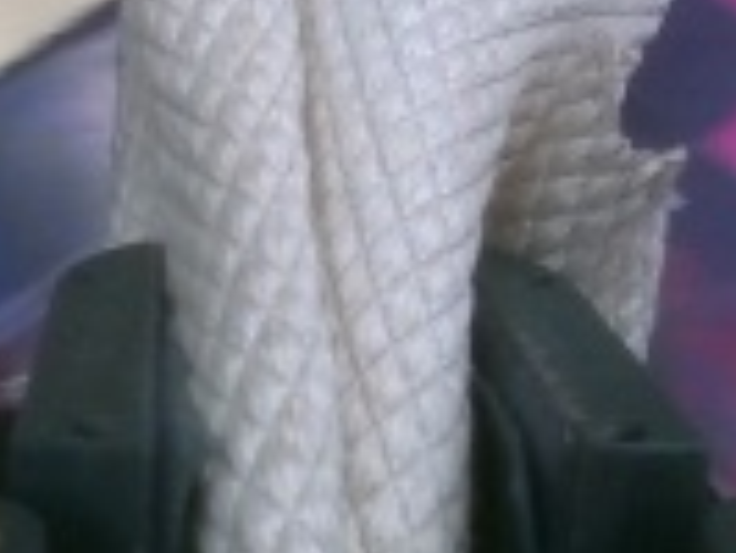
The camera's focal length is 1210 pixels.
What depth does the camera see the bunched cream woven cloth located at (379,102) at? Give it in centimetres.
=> 8.2 centimetres
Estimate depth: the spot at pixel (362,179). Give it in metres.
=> 0.080 metres
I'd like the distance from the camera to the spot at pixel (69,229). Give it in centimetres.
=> 12.1 centimetres
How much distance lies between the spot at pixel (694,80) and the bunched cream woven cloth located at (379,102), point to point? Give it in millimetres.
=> 67 millimetres
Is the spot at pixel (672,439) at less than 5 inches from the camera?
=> yep
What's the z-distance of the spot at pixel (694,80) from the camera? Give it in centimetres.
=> 13.8 centimetres
